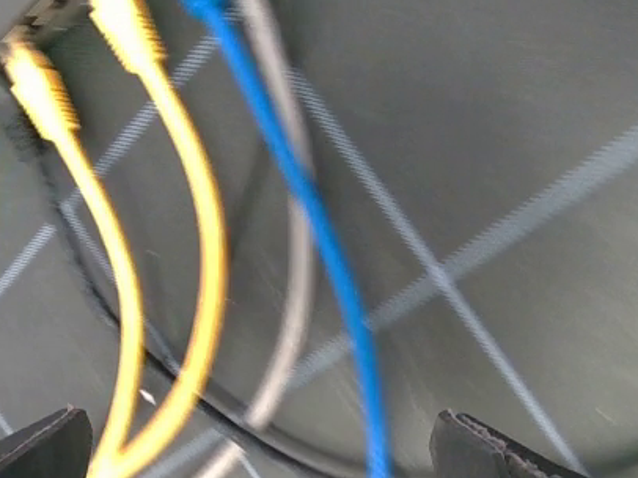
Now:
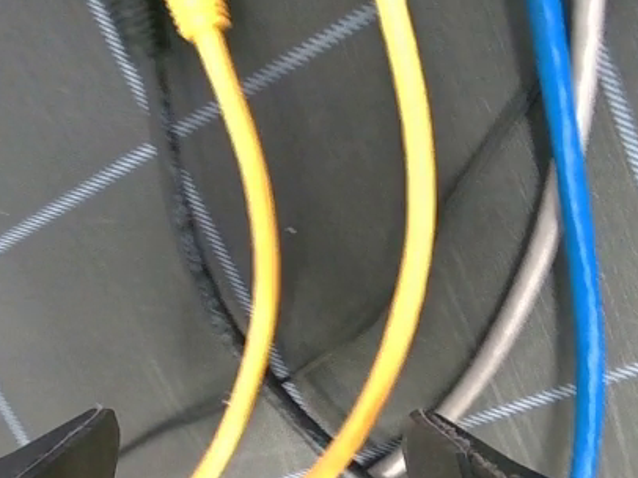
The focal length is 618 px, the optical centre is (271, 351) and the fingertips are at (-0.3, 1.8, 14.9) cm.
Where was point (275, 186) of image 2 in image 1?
[126, 231]
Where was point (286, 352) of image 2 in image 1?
[166, 341]
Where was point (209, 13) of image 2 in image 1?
[62, 122]
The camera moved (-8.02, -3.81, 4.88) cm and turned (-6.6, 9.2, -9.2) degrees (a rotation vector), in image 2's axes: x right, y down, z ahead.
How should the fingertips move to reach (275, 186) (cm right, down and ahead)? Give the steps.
Match in image 1: (126, 231)
Lens distortion: small
With the camera's turn undone = (126, 231) rotated by (6.6, -9.2, 9.2) degrees = (39, 115)
Shift in x = 39 − 275 = -236 px
Pixels from centre = 39 − 271 = -232 px
Depth = (focal length × move right − pixels from centre × move ahead) / shift = (618 × (-8.02) − (-232) × 4.88) / (-236) = (-4956.36 − (-1132.16)) / (-236) = -3824.2 / (-236) = 16.2 cm
Right of the camera = (x − centre x) × depth / focal length = (275 − 271) × 16.2 / 618 = 0.1 cm
Down from the camera = (y − centre y) × depth / focal length = (186 − 351) × 16.2 / 618 = -4.3 cm
Offset = (right, down, depth) − fingertips = (0.1, -4.3, 16.2) − (-0.3, 1.8, 14.9) = (0.4, -6.1, 1.3) cm
Would the fingertips close on that exact spot? no
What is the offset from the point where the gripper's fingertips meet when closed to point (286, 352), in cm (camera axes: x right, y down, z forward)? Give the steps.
Match in image 1: (166, 341)
Lens distortion: small
With the camera's turn undone = (166, 341) rotated by (6.6, -9.2, 9.2) degrees = (68, 242)
Shift in x = 68 − 286 = -218 px
Pixels from centre = 68 − 271 = -203 px
Depth = (focal length × move right − pixels from centre × move ahead) / shift = (618 × (-8.02) − (-203) × 4.88) / (-218) = (-4956.36 − (-990.64)) / (-218) = -3965.72 / (-218) = 18.2 cm
Right of the camera = (x − centre x) × depth / focal length = (286 − 271) × 18.2 / 618 = 0.4 cm
Down from the camera = (y − centre y) × depth / focal length = (352 − 351) × 18.2 / 618 = 0.0 cm
Offset = (right, down, depth) − fingertips = (0.4, 0.0, 18.2) − (-0.3, 1.8, 14.9) = (0.7, -1.8, 3.3) cm
Would the fingertips close on that exact spot? no
